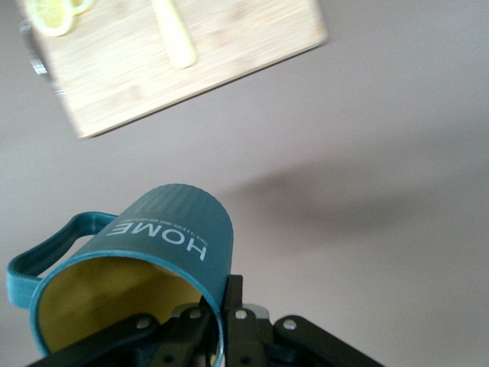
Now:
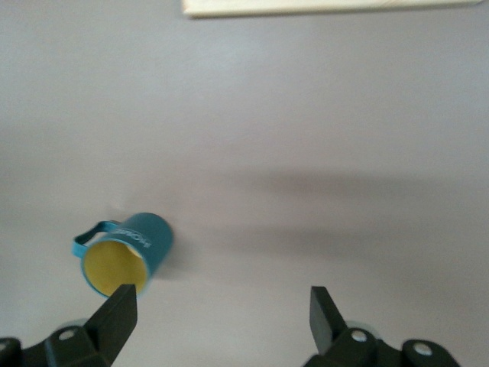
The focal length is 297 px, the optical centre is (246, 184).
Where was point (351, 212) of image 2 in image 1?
[295, 256]
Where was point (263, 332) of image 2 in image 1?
out of view
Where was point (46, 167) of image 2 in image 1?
hidden
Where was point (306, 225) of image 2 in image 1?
[258, 279]
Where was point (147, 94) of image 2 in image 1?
[85, 207]
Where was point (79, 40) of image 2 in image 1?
[20, 181]
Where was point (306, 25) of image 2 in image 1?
[190, 109]
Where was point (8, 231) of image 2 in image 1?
[15, 353]
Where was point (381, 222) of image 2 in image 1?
[327, 257]
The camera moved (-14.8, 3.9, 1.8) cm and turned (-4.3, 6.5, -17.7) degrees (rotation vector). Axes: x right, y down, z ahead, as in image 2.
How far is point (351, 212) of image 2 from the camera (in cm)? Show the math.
Same point in image 1: (295, 256)
Lens distortion: small
Corrected for the turn = (295, 256) rotated by (4.3, -6.5, 17.7) degrees = (241, 239)
Disparity in x = 241 - 351 = -110 px
Pixels from centre = 241 - 246 = -5 px
Depth = (focal length × move right - pixels from centre × move ahead) / disparity = (297 × (-14.8) - (-5) × 1.8) / (-110) = (-4395.6 - (-9)) / (-110) = -4386.6 / (-110) = 39.9 cm
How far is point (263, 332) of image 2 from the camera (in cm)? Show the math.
Same point in image 1: out of view, so can't triangulate
Depth ≈ 45.6 cm
